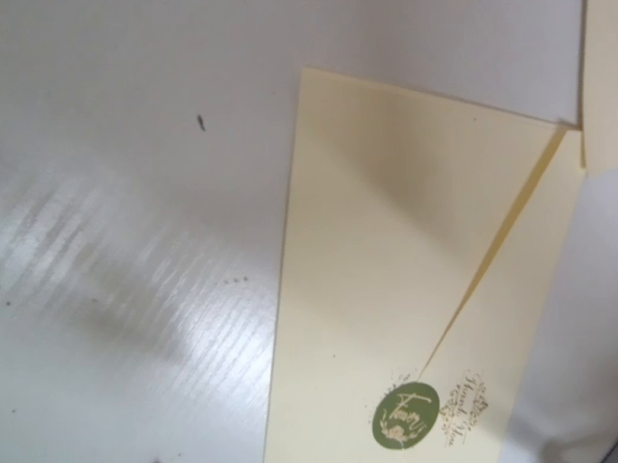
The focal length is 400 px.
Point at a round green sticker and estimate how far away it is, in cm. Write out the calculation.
Location: (405, 414)
Opposite edges: (380, 445), (430, 386)
Size in the image = √((430 − 380)² + (445 − 386)²) = 77 px
Physical size ≈ 3.1 cm
Distance = focal length × physical size / size in the image = 400 × 3.1 / 77 = 16.1 cm
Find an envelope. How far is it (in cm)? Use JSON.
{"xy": [433, 187], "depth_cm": 13.5}
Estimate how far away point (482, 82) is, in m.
0.13
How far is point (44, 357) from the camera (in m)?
0.12
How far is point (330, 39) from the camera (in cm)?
11.1
